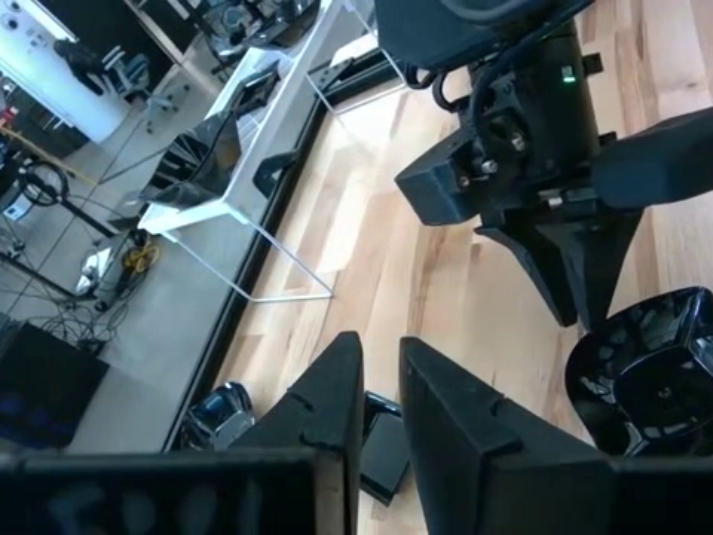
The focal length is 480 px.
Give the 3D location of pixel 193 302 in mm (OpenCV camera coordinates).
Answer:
(-862, 184, 2513)

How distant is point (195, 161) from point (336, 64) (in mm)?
432

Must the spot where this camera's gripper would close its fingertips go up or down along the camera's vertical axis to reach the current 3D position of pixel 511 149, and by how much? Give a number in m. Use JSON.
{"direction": "up", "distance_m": 0.076}

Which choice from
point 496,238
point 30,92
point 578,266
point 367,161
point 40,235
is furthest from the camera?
point 30,92

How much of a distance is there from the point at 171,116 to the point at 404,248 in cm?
447.8

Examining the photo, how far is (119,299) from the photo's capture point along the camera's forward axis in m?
3.14

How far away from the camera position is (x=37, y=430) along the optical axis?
232.0cm

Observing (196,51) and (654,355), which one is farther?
(196,51)

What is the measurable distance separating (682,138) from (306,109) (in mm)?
619

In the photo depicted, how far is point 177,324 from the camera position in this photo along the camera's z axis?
248.3cm

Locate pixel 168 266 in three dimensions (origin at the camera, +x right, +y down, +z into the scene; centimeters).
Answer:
(-117.5, -0.5, 295.9)

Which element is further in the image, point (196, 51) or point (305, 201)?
point (196, 51)

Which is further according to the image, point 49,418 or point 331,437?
point 49,418

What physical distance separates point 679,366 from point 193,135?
0.41m

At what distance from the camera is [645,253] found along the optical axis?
32.2 centimetres

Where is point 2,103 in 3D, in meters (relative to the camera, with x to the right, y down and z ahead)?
(-3.366, -1.560, 4.414)

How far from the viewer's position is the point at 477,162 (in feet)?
0.74

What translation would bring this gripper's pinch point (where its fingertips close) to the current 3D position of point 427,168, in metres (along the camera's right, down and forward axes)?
(0.028, -0.067, 0.123)

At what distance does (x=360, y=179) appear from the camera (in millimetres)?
575

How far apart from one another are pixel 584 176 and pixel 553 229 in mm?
30

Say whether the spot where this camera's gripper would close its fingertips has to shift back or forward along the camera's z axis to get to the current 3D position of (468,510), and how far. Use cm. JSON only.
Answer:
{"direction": "back", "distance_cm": 4.3}

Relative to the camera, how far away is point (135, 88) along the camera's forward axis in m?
4.64

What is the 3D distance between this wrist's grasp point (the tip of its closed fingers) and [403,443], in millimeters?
244

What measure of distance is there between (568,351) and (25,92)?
18.708ft

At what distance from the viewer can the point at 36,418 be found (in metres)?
2.32

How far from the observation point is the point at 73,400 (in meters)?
2.48

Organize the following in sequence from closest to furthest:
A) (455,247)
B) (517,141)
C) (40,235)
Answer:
(517,141) → (455,247) → (40,235)
